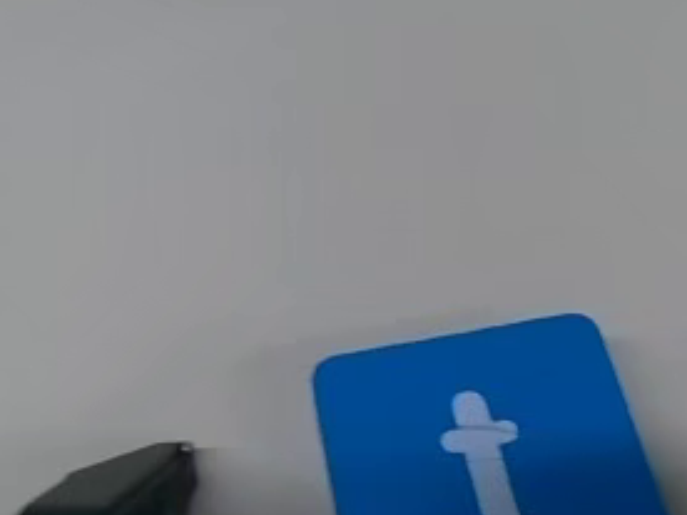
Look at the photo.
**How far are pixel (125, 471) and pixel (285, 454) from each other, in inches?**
Around 0.9 inches.

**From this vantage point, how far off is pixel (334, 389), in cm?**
Around 9.9 centimetres.

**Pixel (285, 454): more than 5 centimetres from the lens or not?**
Yes.

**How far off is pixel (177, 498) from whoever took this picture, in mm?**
Around 91 millimetres.

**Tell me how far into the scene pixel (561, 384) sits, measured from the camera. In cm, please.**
Around 9.9 centimetres.

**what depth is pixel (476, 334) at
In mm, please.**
Around 102 millimetres.

